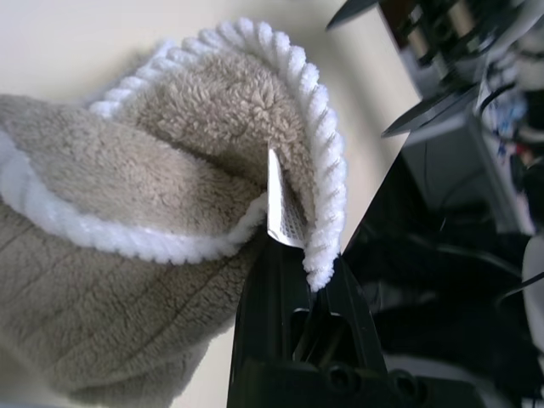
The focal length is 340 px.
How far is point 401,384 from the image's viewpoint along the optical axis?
0.200 ft

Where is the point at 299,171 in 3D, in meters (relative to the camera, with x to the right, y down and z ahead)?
(0.009, -0.011, 0.109)

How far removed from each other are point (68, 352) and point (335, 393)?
0.099m

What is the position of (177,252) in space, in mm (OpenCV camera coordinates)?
(-33, 16, 116)

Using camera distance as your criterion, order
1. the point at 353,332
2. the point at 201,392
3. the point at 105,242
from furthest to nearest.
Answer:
the point at 201,392 > the point at 105,242 > the point at 353,332

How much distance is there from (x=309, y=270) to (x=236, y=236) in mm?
38

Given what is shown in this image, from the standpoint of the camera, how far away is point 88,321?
11.3 centimetres

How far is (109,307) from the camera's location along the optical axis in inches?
4.48

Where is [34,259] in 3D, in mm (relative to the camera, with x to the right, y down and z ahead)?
(-82, 18, 115)

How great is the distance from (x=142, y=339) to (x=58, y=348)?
0.029 metres

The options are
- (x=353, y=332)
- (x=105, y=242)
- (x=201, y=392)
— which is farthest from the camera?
(x=201, y=392)

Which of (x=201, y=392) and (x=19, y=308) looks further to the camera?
(x=201, y=392)

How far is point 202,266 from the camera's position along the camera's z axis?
0.120 meters

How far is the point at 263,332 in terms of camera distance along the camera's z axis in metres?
0.075

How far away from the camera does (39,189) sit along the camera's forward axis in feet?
0.388

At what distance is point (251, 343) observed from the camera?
7.3 cm

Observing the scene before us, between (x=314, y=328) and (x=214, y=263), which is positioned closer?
(x=314, y=328)

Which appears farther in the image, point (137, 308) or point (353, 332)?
point (137, 308)

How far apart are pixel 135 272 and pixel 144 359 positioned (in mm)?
30

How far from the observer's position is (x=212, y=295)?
0.384 ft

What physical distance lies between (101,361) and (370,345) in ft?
0.297

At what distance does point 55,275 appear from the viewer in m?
0.114
